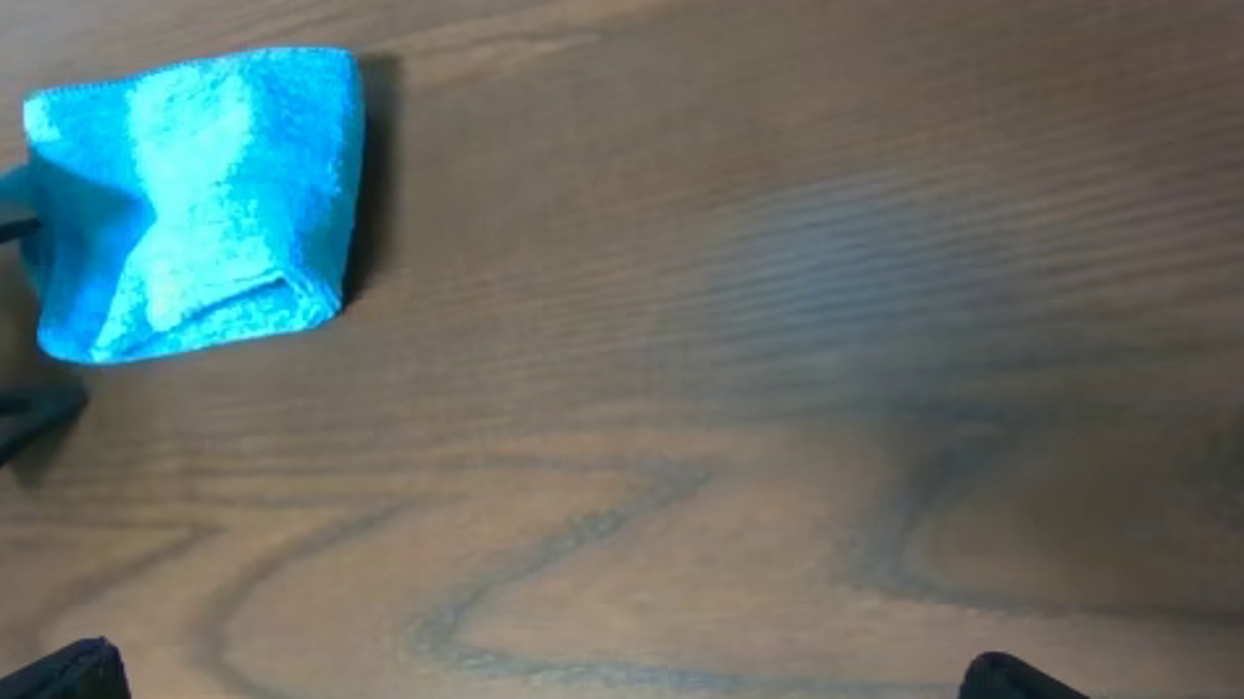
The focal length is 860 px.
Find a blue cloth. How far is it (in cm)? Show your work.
Location: (188, 180)
Edges: (164, 68), (215, 342)
Apparent span = √((215 − 164)² + (342 − 68)²) = 279 px
Physical span ≈ 11.6 cm
Distance from the camera = focal length × physical span / apparent span = 860 × 11.6 / 279 = 35.8 cm
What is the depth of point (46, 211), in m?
0.361
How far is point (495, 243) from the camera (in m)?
0.323
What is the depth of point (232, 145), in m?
0.326
